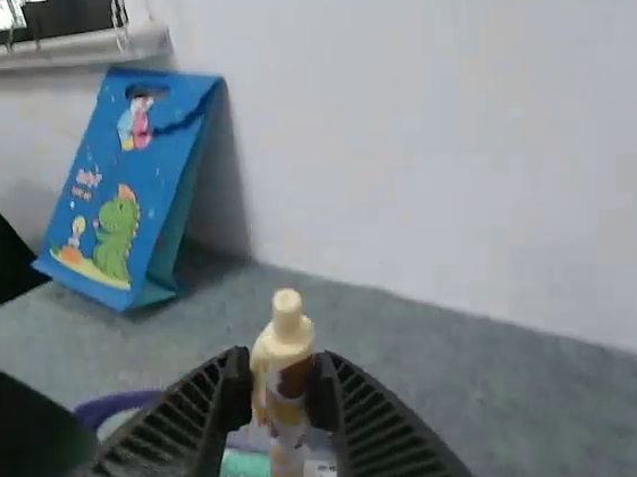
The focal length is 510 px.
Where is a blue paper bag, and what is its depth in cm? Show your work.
Position in the image: (140, 183)
Opposite edges: (100, 302), (151, 70)
Size in the image = sqrt((151 - 100)**2 + (302 - 70)**2) = 238 px
Actual size ~ 26.5 cm
Depth = focal length * actual size / size in the image = 510 * 26.5 / 238 = 56.8 cm
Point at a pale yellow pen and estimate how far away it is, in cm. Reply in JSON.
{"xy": [285, 332], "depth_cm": 11.2}
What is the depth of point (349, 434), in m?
0.094
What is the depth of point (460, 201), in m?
0.431
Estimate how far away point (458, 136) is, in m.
0.409
